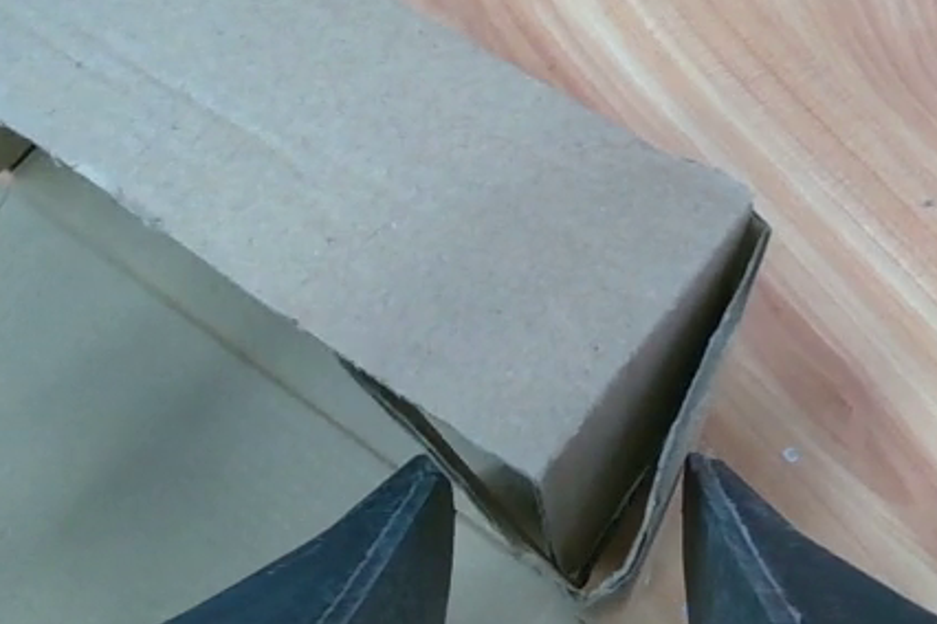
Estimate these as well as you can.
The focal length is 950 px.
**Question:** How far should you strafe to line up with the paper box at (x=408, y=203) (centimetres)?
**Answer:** left 1.3 cm

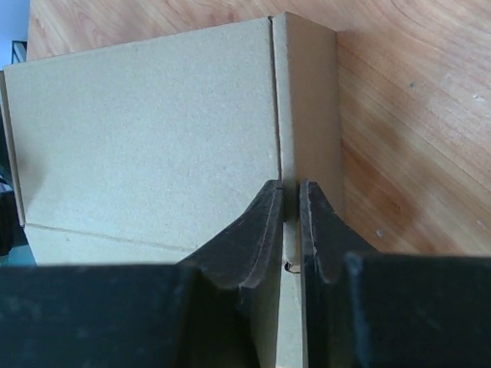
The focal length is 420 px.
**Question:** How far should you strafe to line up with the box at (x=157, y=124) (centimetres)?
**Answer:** left 5.0 cm

